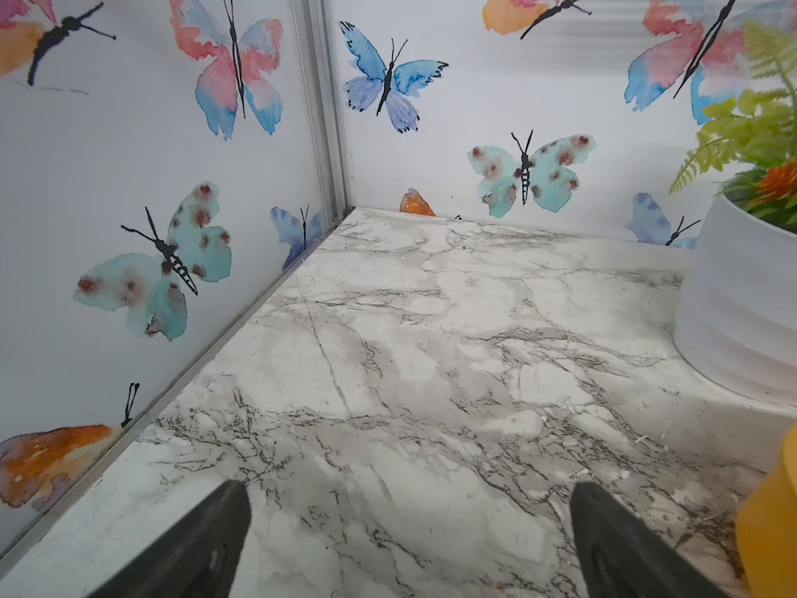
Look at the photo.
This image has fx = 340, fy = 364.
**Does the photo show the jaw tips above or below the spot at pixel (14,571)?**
In the photo, the jaw tips are above the spot at pixel (14,571).

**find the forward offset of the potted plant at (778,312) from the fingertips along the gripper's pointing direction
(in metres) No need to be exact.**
The potted plant at (778,312) is 0.12 metres ahead.

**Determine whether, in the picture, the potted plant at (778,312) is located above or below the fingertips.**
The potted plant at (778,312) appears above the fingertips in the picture.

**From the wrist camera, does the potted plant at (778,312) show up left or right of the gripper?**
That's right.

